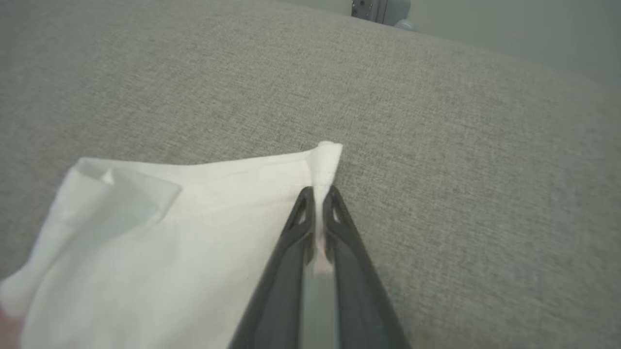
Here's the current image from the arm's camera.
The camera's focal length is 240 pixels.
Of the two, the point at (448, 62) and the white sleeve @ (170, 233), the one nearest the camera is the white sleeve @ (170, 233).
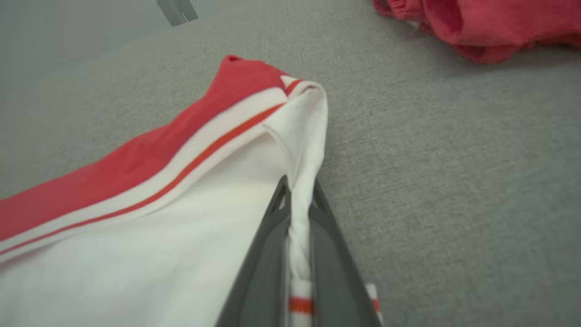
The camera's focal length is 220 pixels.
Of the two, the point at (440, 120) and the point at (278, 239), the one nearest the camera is the point at (278, 239).
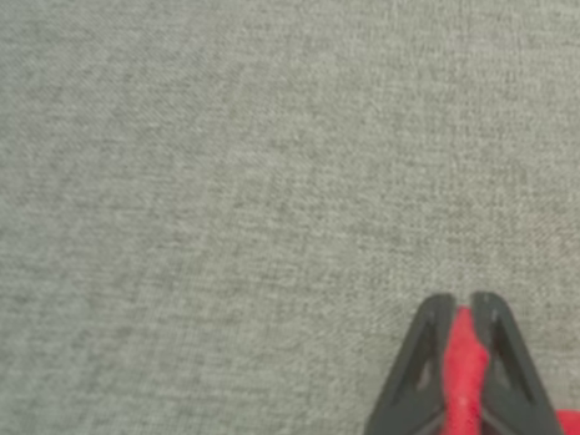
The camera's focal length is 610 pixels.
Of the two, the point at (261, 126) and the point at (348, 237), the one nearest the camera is the point at (348, 237).
